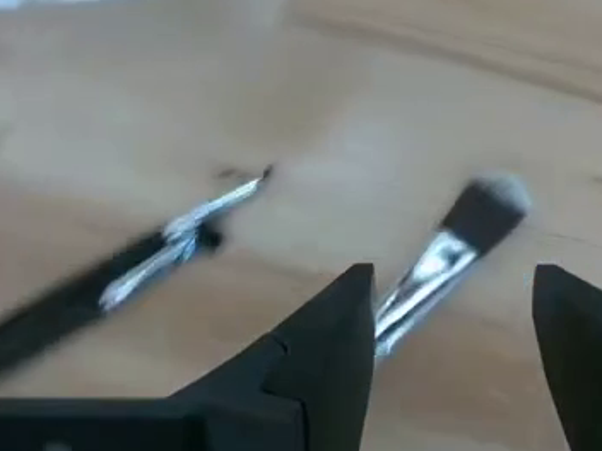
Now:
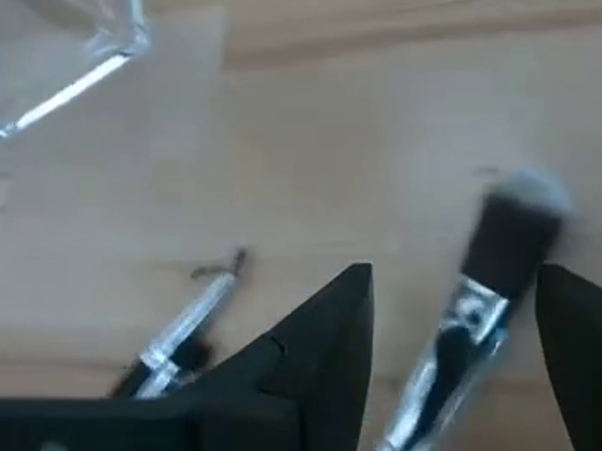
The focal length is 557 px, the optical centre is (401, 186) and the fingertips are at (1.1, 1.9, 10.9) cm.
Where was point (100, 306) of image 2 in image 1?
[123, 175]
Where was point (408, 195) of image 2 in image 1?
[410, 165]
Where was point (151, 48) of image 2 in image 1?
out of view
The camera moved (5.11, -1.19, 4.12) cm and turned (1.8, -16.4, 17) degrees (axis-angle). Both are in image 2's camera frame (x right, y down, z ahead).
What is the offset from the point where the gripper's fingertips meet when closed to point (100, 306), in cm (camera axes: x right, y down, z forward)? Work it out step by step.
Same point in image 1: (123, 175)
Lens distortion: small
Without the rotation = (123, 175) rotated by (-1.8, 16.4, -17) degrees = (310, 245)
Disparity in x = 310 - 100 = 210 px
Pixels from centre = 310 - 401 = -91 px
Depth = (focal length × move right - pixels from centre × move ahead) / disparity = (557 × 5.11 - (-91) × 4.12) / 210 = (2846.27 - (-374.92)) / 210 = 3221.19 / 210 = 15.3 cm
Right of the camera = (x - centre x) × depth / focal length = (100 - 401) × 15.3 / 557 = -8.3 cm
Down from the camera = (y - centre y) × depth / focal length = (306 - 186) × 15.3 / 557 = 3.3 cm
From the fingertips = (right, down, depth) - fingertips = (-8.3, 3.3, 15.3) - (1.1, 1.9, 10.9) = (-9.4, 1.4, 4.4) cm
Between the fingers? no
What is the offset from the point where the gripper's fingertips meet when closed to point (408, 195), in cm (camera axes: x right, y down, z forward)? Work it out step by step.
Same point in image 1: (410, 165)
Lens distortion: small
Without the rotation = (410, 165) rotated by (-1.8, 16.4, -17) degrees = (568, 156)
Disparity in x = 568 - 408 = 160 px
Pixels from centre = 568 - 401 = 167 px
Depth = (focal length × move right - pixels from centre × move ahead) / disparity = (557 × 5.11 - 167 × 4.12) / 160 = (2846.27 - 688.04) / 160 = 2158.23 / 160 = 13.5 cm
Right of the camera = (x - centre x) × depth / focal length = (408 - 401) × 13.5 / 557 = 0.2 cm
Down from the camera = (y - centre y) × depth / focal length = (195 - 186) × 13.5 / 557 = 0.2 cm
From the fingertips = (right, down, depth) - fingertips = (0.2, 0.2, 13.5) - (1.1, 1.9, 10.9) = (-0.9, -1.7, 2.6) cm
Between the fingers? no
